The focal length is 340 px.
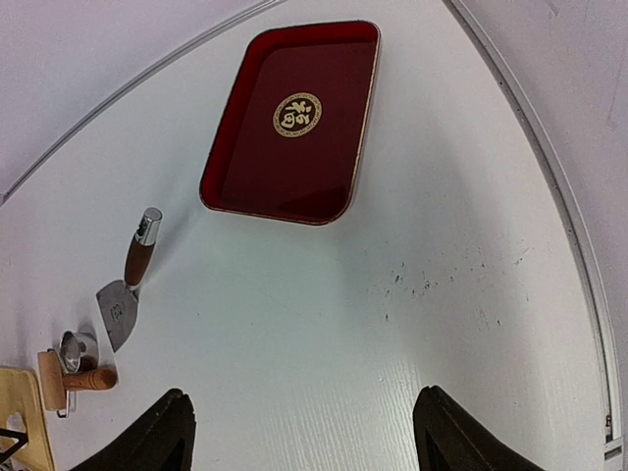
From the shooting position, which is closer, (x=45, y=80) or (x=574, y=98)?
(x=574, y=98)

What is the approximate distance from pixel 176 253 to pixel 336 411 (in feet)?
0.792

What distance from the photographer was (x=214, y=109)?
0.393m

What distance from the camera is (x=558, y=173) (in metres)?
0.237

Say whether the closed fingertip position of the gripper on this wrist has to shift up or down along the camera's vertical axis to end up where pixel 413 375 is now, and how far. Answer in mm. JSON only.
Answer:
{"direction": "down", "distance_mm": 64}

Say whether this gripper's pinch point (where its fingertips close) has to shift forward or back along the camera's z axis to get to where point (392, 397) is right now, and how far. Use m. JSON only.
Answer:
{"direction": "forward", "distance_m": 0.162}

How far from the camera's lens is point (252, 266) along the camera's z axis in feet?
1.075

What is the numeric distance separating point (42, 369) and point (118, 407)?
0.569 ft

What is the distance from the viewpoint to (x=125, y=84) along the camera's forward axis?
0.503 metres

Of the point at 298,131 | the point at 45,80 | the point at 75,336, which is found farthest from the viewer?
the point at 45,80

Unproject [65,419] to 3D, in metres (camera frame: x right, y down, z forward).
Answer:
(-0.404, 0.306, 0.406)

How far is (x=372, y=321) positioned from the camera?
10.86 inches

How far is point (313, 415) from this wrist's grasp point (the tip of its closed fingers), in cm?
21.2

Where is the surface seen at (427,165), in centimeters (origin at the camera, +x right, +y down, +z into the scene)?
(10.8, -6.3, 28.5)

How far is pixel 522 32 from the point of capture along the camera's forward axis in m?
0.223

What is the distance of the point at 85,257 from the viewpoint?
0.439 meters

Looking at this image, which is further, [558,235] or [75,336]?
[75,336]

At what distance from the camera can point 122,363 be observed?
1.218 feet

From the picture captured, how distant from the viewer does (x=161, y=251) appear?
37.7cm

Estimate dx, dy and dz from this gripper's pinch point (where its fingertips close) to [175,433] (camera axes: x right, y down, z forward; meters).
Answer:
(-0.038, 0.002, -0.019)

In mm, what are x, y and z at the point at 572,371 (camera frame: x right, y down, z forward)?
(219, 111, 203)

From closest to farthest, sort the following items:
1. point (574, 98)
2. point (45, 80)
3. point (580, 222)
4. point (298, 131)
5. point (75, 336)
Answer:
point (574, 98)
point (580, 222)
point (298, 131)
point (75, 336)
point (45, 80)

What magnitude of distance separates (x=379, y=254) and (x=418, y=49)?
0.223 metres

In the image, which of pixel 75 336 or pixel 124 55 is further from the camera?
pixel 124 55

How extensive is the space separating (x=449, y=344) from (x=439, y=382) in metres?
0.032

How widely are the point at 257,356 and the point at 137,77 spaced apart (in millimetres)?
499

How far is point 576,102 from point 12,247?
0.980 m
